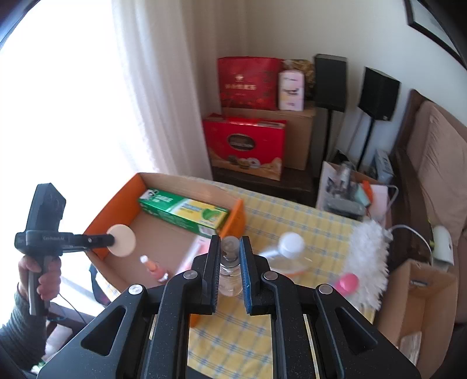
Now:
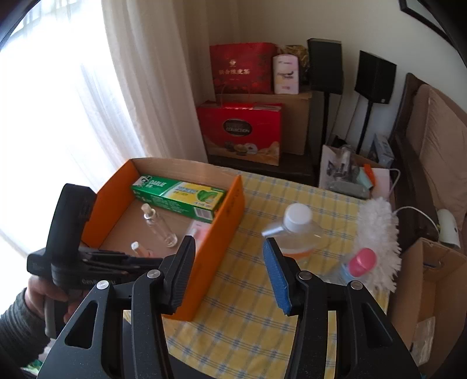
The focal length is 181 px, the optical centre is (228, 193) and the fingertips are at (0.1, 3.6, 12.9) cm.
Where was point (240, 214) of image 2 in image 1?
[241, 233]
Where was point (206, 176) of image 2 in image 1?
[210, 196]
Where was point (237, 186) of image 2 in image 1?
[239, 209]
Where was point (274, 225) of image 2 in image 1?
[270, 249]
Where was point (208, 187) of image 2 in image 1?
[212, 206]
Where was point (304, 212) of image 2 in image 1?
[297, 241]
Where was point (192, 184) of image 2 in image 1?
[197, 202]
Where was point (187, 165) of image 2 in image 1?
[193, 183]
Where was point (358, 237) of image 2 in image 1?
[349, 257]
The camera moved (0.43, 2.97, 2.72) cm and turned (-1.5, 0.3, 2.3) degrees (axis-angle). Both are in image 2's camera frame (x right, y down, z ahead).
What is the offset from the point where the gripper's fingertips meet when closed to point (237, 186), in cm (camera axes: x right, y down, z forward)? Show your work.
In image 1: (239, 209)
Lens distortion: small
With the camera's turn undone = (239, 209) rotated by (1.5, -0.3, -2.3) degrees = (239, 204)
Parallax in y = 204 - 186 = 18 px
Pixels from centre = 204 - 193 = 11 px
Depth = (focal length * move down - pixels from centre * move ahead) / parallax = (181 * 2.97 - 11 * 2.72) / 18 = (537.57 - 29.92) / 18 = 507.65 / 18 = 28.2 cm
Right of the camera = (x - centre x) * depth / focal length = (237 - 228) * 28.2 / 181 = 1.4 cm
Down from the camera = (y - centre y) * depth / focal length = (186 - 193) * 28.2 / 181 = -1.1 cm
From the fingertips = (right, down, depth) - fingertips = (1.4, -1.1, 28.2) - (0.1, 3.6, 12.9) = (1.3, -4.7, 15.3) cm
Between the fingers? no
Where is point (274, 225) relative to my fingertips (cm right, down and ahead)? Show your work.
In image 1: (270, 249)
Lens distortion: too large to triangulate
Depth ~ 20.6 cm
Right of the camera ~ 5.4 cm
Down from the camera ~ 3.7 cm
From the fingertips = (right, down, depth) - fingertips = (5.4, 3.7, 20.6) - (0.1, 3.6, 12.9) = (5.3, 0.1, 7.7) cm
Between the fingers? no
